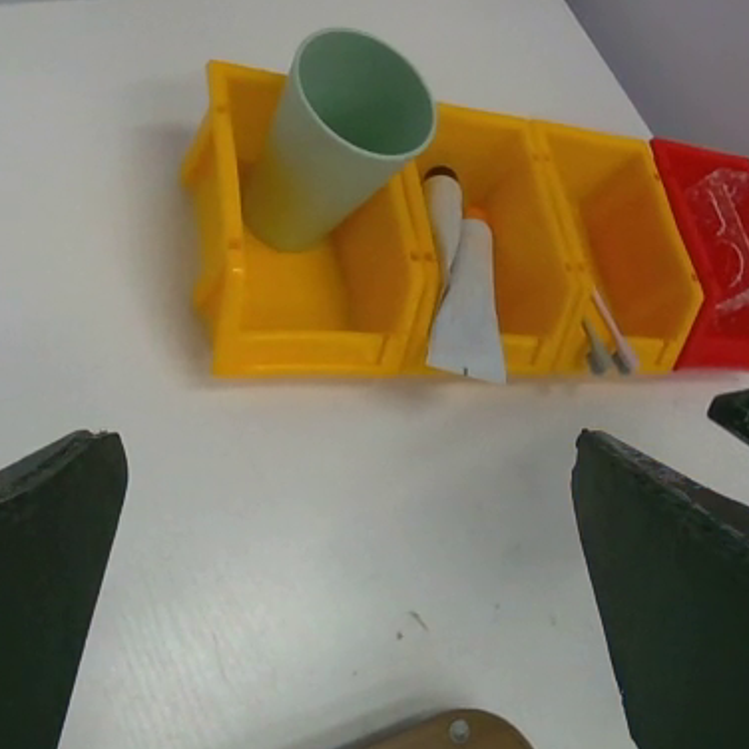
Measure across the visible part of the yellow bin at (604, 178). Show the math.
Actual span ≈ 19.0 cm
Edge pixels: (585, 129), (672, 367)
Apparent span = sqrt((672 - 585)^2 + (367 - 129)^2) = 253 px
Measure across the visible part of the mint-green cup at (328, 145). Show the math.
Actual span ≈ 7.5 cm
Edge pixels: (281, 98), (376, 192)
Apparent span = sqrt((376 - 281)^2 + (192 - 98)^2) = 134 px
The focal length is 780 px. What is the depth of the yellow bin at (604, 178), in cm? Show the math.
Depth = focal length * actual span / apparent span = 780 * 19.0 / 253 = 58.6 cm
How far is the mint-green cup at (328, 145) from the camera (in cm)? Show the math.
Depth = focal length * actual span / apparent span = 780 * 7.5 / 134 = 43.7 cm
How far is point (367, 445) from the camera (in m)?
0.492
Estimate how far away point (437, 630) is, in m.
0.462
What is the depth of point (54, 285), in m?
0.446
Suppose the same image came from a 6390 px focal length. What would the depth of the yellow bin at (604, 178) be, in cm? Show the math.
Depth = focal length * actual span / apparent span = 6390 * 19.0 / 253 = 479.9 cm
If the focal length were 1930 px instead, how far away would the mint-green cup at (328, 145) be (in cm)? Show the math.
Depth = focal length * actual span / apparent span = 1930 * 7.5 / 134 = 108.0 cm
